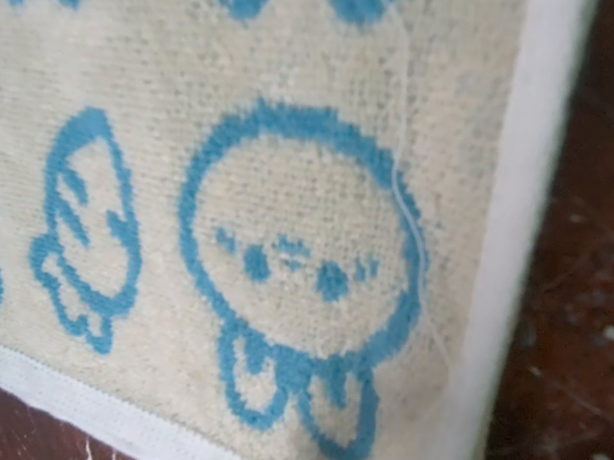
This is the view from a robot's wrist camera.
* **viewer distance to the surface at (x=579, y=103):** 61 millimetres
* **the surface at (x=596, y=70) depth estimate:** 59 millimetres
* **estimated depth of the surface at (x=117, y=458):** 150 millimetres
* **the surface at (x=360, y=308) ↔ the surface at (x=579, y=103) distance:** 45 millimetres
